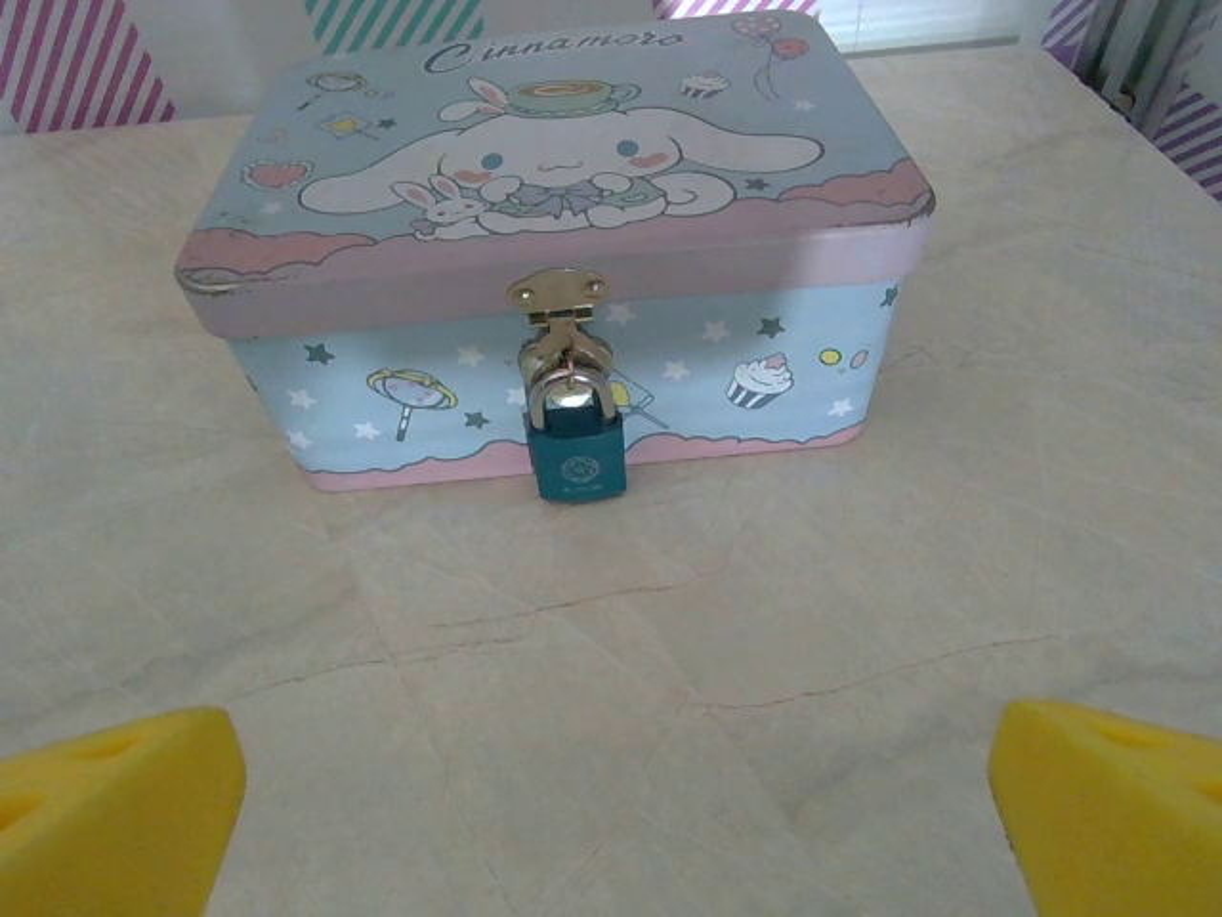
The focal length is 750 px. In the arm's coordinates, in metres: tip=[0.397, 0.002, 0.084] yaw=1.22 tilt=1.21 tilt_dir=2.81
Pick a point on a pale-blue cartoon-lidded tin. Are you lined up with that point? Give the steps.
Pale-blue cartoon-lidded tin: pixel (384, 392)
Spot straight below the gripper: (633, 895)
Offset right in the image: about -0.060 m
Offset up in the image: about 0.106 m
Image right, in the arm's axes = (cos(yaw), sin(yaw)) = (cos(1.22), sin(1.22)) = (0.344, 0.939)
Image up, in the arm's axes = (-sin(yaw), cos(yaw)) = (-0.939, 0.344)
Move = offset right * image right + offset up * image up = -0.060 * (0.344, 0.939) + 0.106 * (-0.939, 0.344) = (-0.120, -0.020) m
New position = tip + move = (0.397, 0.002) + (-0.120, -0.020) = (0.277, -0.018) m
Distance to move = sqrt((-0.120)^2 + (-0.020)^2) = 0.122 m
Lined up (within 0.02 m)? 0.122 >= 0.02, so no
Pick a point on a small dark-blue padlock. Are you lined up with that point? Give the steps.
Small dark-blue padlock: pixel (577, 457)
Spot straight below the gripper: (633, 895)
Offset right in the image: about -0.011 m
Offset up in the image: about 0.098 m
Image right, in the arm's axes = (cos(yaw), sin(yaw)) = (cos(1.22), sin(1.22)) = (0.344, 0.939)
Image up, in the arm's axes = (-sin(yaw), cos(yaw)) = (-0.939, 0.344)
Move = offset right * image right + offset up * image up = -0.011 * (0.344, 0.939) + 0.098 * (-0.939, 0.344) = (-0.096, 0.023) m
New position = tip + move = (0.397, 0.002) + (-0.096, 0.023) = (0.301, 0.025) m
Distance to move = sqrt((-0.096)^2 + 0.023^2) = 0.099 m
Lined up (within 0.02 m)? 0.099 >= 0.02, so no
